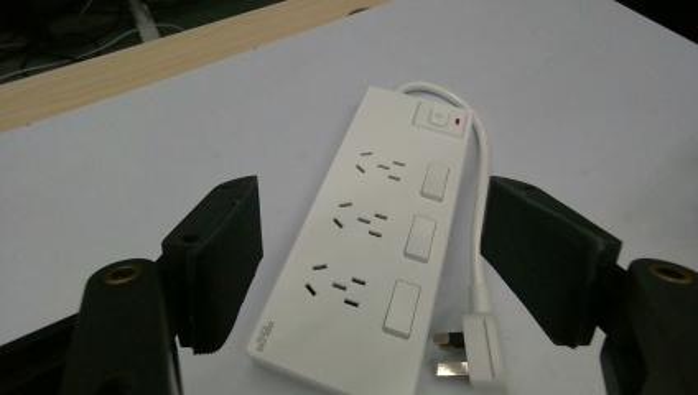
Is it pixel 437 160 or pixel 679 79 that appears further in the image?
pixel 679 79

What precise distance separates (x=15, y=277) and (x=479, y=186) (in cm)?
30.1

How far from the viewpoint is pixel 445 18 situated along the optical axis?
1.245ft

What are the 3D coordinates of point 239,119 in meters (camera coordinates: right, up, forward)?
(-0.091, 0.065, 0.297)

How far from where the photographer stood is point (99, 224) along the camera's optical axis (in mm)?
242

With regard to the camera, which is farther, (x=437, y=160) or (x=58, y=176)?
(x=58, y=176)

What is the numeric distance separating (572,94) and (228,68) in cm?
31.5

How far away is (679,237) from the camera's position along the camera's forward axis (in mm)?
243

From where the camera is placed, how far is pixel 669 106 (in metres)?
0.316

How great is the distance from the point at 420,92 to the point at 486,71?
2.88 inches

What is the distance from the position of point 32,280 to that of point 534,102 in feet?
1.294

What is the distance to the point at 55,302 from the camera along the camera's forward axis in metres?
0.213

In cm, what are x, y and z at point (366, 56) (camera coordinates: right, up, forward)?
(1.6, 13.6, 34.4)

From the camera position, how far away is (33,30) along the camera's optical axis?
1.483 meters

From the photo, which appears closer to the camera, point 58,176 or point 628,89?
point 58,176

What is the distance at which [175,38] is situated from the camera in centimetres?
38.6

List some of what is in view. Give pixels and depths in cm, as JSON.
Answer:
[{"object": "strip", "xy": [362, 239], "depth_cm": 21.0}]

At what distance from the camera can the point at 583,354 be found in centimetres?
20.0
